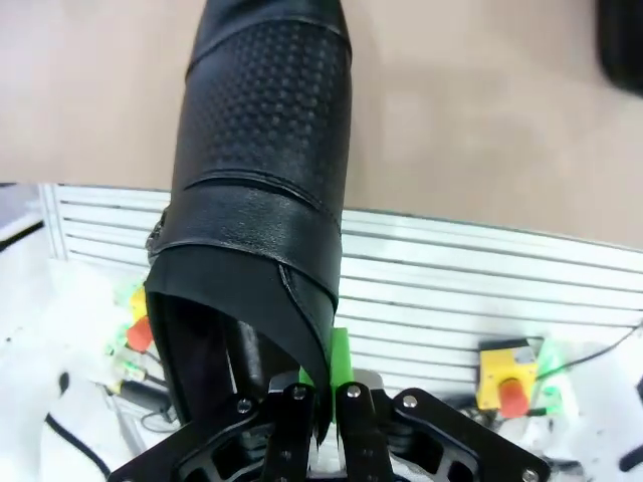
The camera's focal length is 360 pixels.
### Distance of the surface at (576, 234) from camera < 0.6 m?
Yes

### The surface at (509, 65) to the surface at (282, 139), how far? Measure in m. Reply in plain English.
The real-world distance between the surface at (509, 65) and the surface at (282, 139) is approximately 0.193 m.

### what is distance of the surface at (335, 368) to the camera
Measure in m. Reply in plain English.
In this image, the depth of the surface at (335, 368) is roughly 0.120 m.

